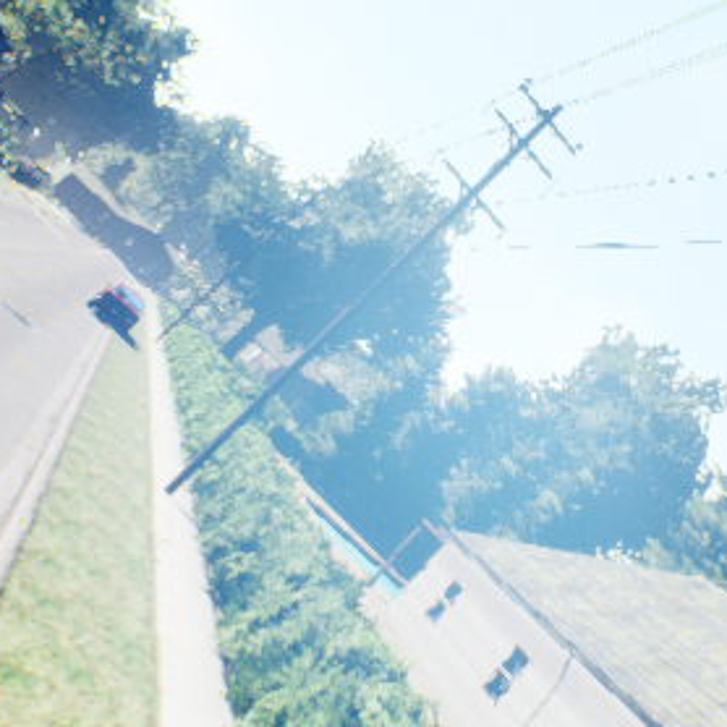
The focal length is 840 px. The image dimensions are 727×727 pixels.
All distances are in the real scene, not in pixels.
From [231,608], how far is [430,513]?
143ft

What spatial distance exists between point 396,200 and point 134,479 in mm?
51197

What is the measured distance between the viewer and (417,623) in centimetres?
2732

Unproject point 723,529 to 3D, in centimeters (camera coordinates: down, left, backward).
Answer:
(1069, -2322, -5111)

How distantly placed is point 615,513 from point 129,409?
185ft

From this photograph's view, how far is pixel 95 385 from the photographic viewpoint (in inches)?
856

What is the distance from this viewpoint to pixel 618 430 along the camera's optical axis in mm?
63650

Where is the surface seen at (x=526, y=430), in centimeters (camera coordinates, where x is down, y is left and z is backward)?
(534, -1358, -6658)

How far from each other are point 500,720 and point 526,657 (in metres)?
2.01

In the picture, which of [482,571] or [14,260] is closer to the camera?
[482,571]

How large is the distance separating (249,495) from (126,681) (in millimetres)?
7404

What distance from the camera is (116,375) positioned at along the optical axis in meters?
26.0

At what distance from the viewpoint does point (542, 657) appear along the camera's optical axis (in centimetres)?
2152

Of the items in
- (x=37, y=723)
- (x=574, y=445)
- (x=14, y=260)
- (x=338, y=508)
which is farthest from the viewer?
(x=574, y=445)

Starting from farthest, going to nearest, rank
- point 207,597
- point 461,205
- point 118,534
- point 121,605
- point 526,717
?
point 526,717 > point 461,205 > point 207,597 > point 118,534 > point 121,605

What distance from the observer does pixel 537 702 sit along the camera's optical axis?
20536 mm

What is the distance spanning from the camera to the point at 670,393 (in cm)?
6253

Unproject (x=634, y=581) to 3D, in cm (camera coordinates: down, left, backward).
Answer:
(680, -856, -2544)

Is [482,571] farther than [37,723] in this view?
Yes

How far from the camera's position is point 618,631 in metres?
21.5

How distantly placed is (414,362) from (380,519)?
10379 millimetres

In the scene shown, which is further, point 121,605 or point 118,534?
point 118,534

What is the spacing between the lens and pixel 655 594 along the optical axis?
24.4 m
